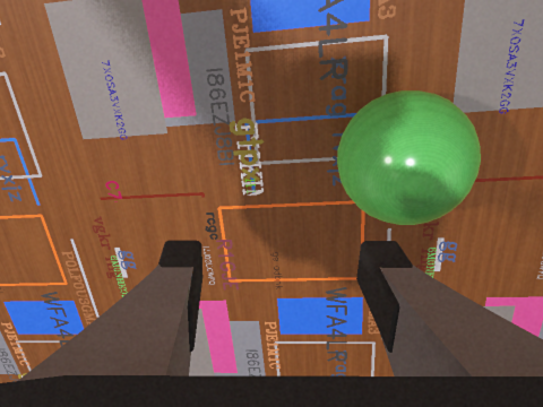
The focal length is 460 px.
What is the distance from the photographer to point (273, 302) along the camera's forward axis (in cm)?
28.0

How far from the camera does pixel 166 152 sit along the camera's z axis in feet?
0.77

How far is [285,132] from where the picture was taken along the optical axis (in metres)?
0.23

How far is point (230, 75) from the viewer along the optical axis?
0.704ft

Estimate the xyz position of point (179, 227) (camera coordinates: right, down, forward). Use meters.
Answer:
(-0.053, 0.014, 0.257)

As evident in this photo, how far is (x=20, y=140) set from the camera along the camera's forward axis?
23.5cm

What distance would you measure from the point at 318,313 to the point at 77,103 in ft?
0.60

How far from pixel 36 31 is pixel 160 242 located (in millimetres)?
126

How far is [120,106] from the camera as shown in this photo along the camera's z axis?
0.735ft

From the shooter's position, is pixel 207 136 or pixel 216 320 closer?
pixel 207 136

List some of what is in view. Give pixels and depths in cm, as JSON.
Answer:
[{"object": "ball", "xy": [408, 157], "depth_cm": 17.3}]

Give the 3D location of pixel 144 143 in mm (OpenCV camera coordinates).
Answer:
(-66, -31, 233)

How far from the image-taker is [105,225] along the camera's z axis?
259 millimetres

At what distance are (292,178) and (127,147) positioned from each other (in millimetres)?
88

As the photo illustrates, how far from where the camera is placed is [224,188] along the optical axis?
0.799ft

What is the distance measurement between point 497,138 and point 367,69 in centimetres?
7.1
